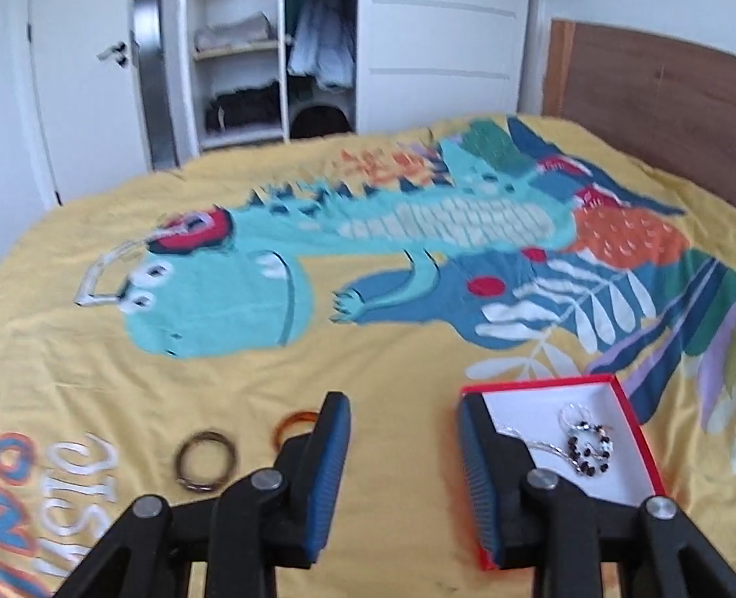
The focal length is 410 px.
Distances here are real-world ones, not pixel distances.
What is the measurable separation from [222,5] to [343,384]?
1900 millimetres

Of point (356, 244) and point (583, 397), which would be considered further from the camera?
point (356, 244)

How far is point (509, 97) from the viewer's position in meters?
1.579

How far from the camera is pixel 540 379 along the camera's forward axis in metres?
0.479

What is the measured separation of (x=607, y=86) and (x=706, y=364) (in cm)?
105.9

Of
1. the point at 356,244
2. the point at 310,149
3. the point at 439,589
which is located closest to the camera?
the point at 439,589

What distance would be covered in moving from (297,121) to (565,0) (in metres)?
1.349

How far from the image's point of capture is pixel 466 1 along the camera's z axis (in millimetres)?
1274

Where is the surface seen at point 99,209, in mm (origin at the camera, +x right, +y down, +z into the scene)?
(-775, -249, 955)

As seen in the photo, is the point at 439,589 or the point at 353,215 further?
the point at 353,215

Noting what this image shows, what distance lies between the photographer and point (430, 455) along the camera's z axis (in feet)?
1.341

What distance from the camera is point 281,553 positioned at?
0.062 metres

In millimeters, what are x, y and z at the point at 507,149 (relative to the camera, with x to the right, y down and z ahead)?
(385, -420, 1035)

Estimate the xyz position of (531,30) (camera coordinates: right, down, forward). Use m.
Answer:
(0.693, -1.190, 1.390)

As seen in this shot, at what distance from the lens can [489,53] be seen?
1434 mm

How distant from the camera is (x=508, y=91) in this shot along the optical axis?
1560 millimetres

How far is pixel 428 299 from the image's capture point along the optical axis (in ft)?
2.001

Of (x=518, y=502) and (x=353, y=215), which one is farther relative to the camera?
(x=353, y=215)

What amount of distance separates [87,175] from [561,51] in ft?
7.521

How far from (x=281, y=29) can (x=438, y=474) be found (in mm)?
1569

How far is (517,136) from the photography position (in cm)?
103.9

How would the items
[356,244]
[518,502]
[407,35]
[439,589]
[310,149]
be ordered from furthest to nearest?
[407,35]
[310,149]
[356,244]
[439,589]
[518,502]

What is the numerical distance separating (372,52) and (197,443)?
146.4cm
